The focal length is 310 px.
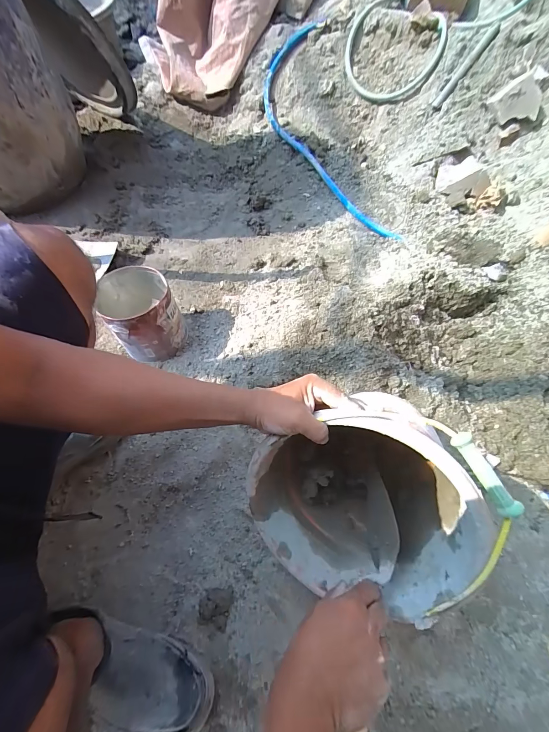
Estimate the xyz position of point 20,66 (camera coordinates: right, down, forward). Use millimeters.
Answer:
(-657, -775, 802)

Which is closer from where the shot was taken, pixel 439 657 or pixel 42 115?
pixel 439 657

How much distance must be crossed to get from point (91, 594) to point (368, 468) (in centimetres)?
48.8

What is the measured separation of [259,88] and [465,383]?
123.2 cm

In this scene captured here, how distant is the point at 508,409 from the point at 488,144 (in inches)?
35.95

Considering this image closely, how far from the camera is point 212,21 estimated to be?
3.631 feet

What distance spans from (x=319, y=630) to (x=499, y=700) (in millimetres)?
370

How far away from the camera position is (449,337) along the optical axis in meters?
0.711

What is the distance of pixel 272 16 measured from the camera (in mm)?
1133

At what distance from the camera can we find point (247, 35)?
1091 millimetres

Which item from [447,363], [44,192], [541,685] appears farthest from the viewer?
[44,192]

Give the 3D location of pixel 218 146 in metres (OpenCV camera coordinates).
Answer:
(-0.211, -0.830, 1.171)

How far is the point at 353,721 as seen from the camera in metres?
0.270

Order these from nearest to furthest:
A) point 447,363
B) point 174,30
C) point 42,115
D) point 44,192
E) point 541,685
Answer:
point 541,685 < point 447,363 < point 42,115 < point 44,192 < point 174,30

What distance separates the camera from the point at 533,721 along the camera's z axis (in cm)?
42.8

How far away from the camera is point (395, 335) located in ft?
1.995

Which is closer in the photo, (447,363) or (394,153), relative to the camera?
(447,363)

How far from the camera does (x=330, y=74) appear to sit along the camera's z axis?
1.030 metres

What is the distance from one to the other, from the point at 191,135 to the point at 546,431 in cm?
149.3

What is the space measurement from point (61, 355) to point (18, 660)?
0.229 m

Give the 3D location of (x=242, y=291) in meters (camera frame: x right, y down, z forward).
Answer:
(-0.083, -0.191, 0.801)

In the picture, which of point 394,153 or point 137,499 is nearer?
point 137,499

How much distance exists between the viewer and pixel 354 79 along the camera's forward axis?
103.1 cm
